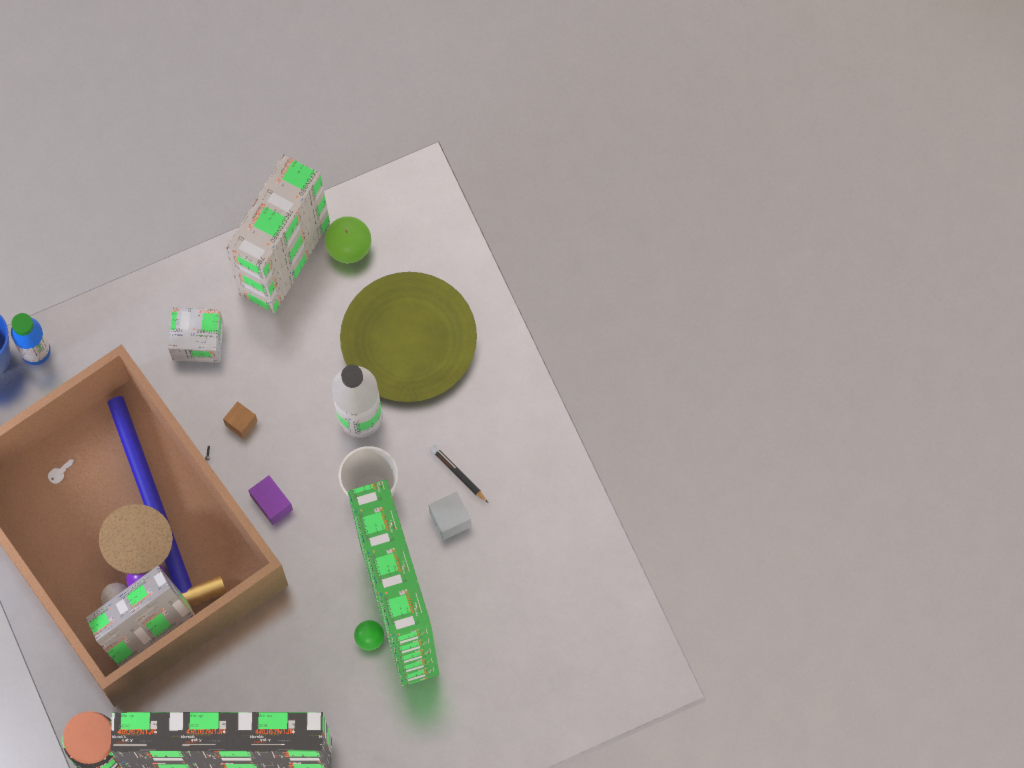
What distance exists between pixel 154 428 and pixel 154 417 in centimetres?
1.7

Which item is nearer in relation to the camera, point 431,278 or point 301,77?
point 431,278

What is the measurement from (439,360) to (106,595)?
59.0 cm

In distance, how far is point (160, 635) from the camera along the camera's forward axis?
4.663 meters

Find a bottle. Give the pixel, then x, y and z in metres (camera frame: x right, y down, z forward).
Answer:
[30, 339], at (-0.688, -0.064, 4.768)

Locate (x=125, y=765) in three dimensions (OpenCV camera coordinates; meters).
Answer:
(-0.532, 0.526, 4.596)

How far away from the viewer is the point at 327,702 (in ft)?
15.445

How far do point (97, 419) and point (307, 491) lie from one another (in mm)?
325

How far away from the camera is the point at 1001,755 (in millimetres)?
5428

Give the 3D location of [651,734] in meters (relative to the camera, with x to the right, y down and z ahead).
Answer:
(0.228, 0.572, 5.446)

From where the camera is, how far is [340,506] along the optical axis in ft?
15.723

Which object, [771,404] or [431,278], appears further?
[771,404]

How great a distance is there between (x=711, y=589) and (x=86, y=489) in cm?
119.7

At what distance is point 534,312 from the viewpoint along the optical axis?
18.585 feet

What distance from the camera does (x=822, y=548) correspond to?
18.159 feet

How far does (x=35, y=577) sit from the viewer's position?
4.765m

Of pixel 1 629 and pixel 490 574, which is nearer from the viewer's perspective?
pixel 490 574

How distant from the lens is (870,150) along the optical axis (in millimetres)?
5743
